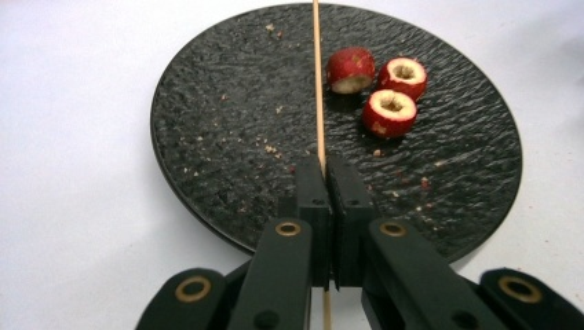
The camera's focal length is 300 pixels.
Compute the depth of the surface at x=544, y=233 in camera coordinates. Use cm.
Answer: It's about 16.0 cm away.
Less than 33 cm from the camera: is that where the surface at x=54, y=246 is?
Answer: yes
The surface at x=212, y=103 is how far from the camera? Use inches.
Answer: About 6.9 in from the camera.
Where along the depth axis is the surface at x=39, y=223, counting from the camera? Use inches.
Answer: Estimated at 5.6 in.
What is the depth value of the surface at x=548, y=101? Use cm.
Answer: Roughly 22.3 cm.
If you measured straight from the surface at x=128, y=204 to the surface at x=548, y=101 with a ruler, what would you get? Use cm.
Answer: roughly 29.4 cm
